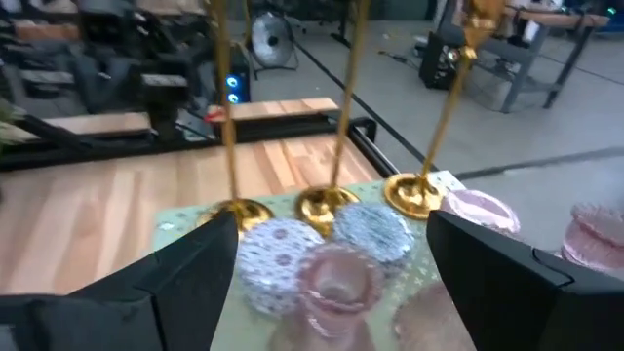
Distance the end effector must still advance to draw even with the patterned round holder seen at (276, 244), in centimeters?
8.9

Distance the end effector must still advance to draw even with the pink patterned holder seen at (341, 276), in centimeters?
2.8

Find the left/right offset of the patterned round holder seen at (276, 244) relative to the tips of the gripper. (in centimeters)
3.4 left

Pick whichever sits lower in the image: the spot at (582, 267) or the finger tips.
the spot at (582, 267)

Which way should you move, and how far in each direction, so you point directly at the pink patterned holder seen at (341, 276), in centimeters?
0.4 right and 4.2 down

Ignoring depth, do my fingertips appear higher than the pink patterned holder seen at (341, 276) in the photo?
yes

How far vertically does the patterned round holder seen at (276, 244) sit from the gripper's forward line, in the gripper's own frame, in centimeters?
6.3 down

